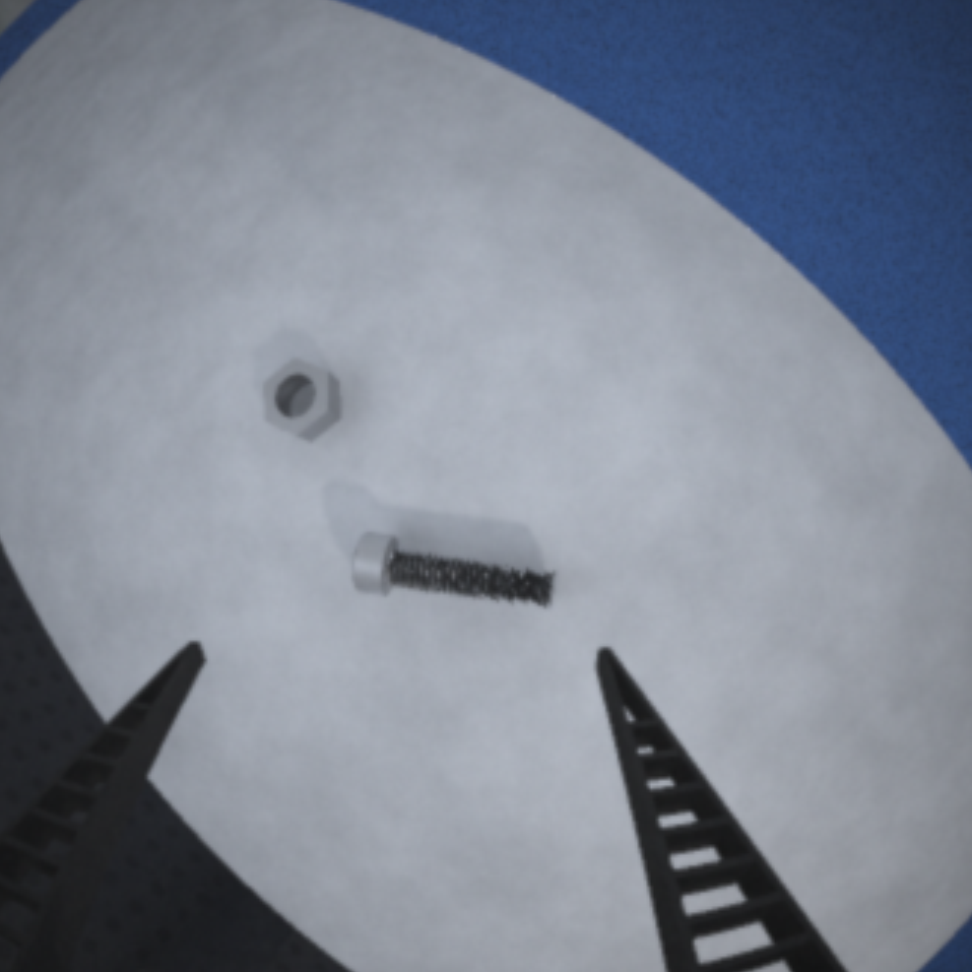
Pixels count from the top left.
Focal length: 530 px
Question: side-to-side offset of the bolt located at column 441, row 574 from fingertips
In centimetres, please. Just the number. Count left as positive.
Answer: -0.5

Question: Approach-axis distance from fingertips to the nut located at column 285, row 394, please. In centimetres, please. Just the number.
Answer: 18.5

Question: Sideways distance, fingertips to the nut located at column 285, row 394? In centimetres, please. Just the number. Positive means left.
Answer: 8.5

